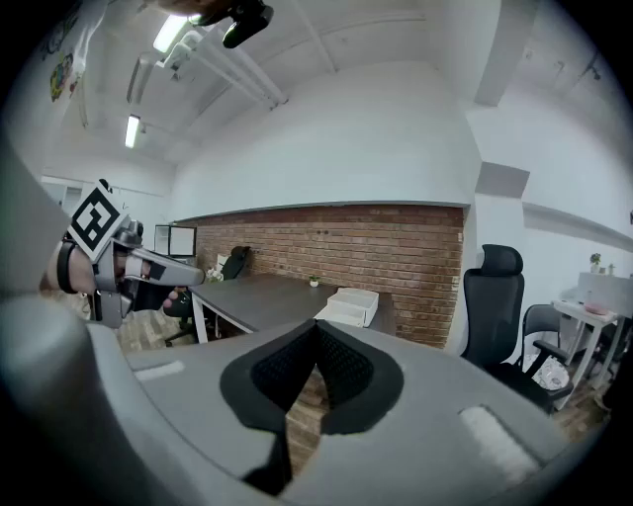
Prompt: Pixel (329, 180) is it farther from camera than pixel (448, 195)? Yes or no?
Response: yes

Prompt: Pixel (430, 329) is it farther from camera than pixel (209, 336)? Yes or no?
Response: no

Prompt: Pixel (310, 240) is it farther from camera than pixel (373, 346)? Yes or no?
Response: yes

Prompt: What's the camera's distance to pixel (303, 240)?
Response: 133.9 cm

Prompt: Measure the straight-line distance from pixel (209, 336) to pixel (373, 346).
Response: 194.0 cm

